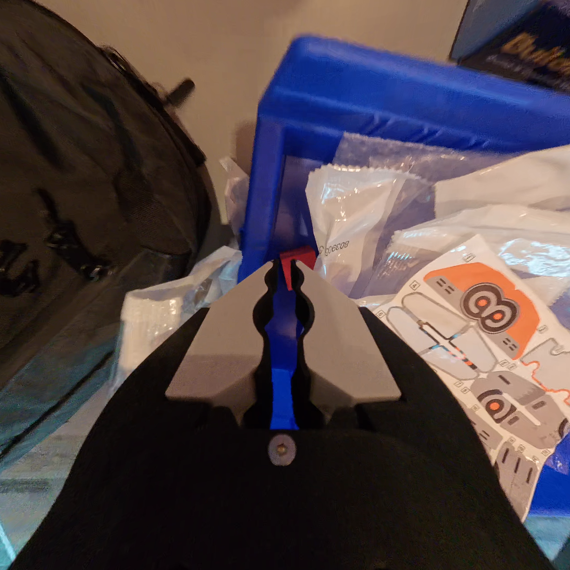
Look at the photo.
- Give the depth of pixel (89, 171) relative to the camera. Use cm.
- 12.9 cm
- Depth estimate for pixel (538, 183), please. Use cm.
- 9.4 cm
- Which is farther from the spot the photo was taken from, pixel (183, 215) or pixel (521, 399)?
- pixel (521, 399)
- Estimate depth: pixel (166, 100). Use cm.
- 15.0 cm
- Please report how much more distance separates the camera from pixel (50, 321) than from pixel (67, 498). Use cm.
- 7.9 cm
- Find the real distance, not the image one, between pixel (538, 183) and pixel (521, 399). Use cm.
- 12.3 cm
